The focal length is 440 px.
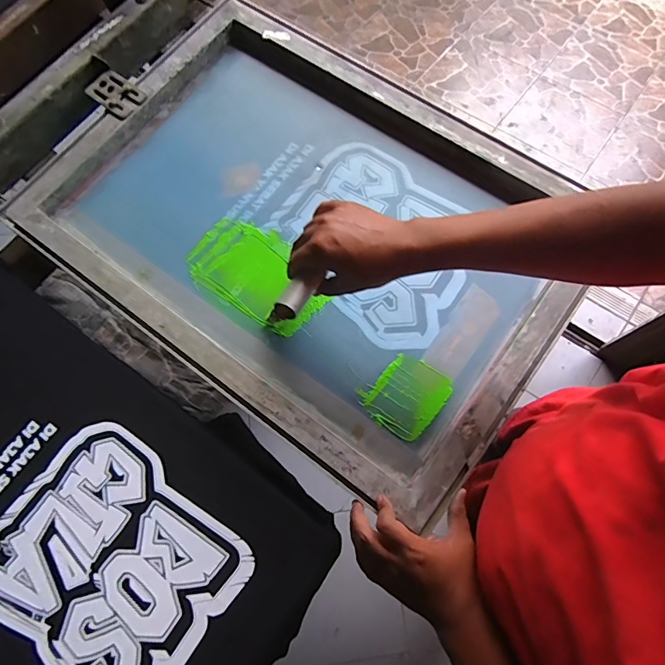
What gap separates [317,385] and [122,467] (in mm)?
241

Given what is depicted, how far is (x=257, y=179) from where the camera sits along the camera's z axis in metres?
0.63

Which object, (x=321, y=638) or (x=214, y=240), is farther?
(x=321, y=638)

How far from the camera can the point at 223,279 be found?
1.893 feet

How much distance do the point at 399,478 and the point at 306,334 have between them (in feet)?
0.67

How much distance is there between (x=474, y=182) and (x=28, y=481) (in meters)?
0.66

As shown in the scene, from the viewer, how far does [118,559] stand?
18.63 inches

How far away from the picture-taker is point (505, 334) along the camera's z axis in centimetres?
52.6

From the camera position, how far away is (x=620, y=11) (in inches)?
80.11

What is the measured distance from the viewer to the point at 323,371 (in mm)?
524

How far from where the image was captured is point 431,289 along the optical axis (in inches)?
21.45

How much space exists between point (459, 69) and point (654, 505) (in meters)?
2.06

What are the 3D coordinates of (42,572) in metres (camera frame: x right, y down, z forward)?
(-0.313, 0.260, 0.476)

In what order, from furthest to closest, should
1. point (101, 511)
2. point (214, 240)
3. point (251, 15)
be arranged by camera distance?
1. point (251, 15)
2. point (214, 240)
3. point (101, 511)

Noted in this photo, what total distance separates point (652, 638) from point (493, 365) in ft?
1.07

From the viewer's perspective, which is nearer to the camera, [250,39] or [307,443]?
[307,443]

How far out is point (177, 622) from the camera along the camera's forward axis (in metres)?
0.45

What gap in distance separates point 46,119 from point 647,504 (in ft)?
2.72

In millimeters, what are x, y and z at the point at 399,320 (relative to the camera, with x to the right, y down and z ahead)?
(84, -13, 538)

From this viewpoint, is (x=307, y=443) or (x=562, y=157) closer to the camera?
(x=307, y=443)

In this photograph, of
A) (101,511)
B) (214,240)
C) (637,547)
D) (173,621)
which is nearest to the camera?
(637,547)

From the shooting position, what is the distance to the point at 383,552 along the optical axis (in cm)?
40.6

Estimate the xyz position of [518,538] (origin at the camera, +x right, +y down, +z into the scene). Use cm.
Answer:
(15.1, 16.7, 33.6)
